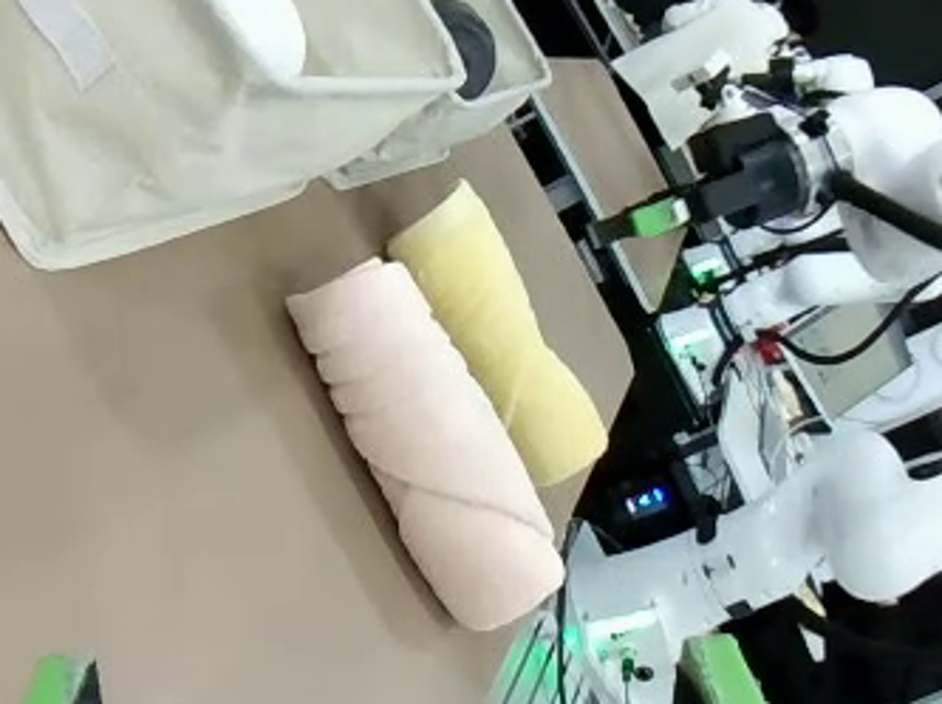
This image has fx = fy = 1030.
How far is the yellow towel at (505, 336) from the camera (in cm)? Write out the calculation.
Physical span: about 20.9 cm
Opposite edges: (429, 216), (586, 465)
Apparent span = sqrt((586 - 429)^2 + (465 - 216)^2) = 294 px
Distance = focal length * physical span / apparent span = 1030 * 20.9 / 294 = 73.2 cm
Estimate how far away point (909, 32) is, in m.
3.799
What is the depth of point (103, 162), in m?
0.392
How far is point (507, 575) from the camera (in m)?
0.548
